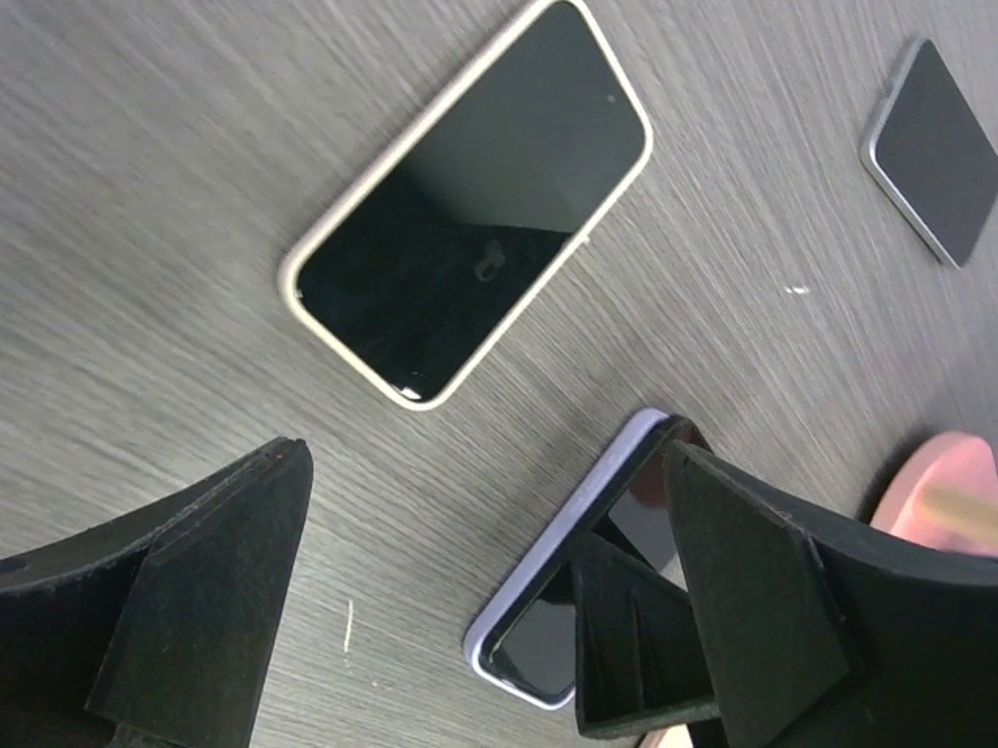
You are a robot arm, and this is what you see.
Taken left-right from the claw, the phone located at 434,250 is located 1.9 cm left.
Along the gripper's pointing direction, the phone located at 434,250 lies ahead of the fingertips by 8.7 cm.
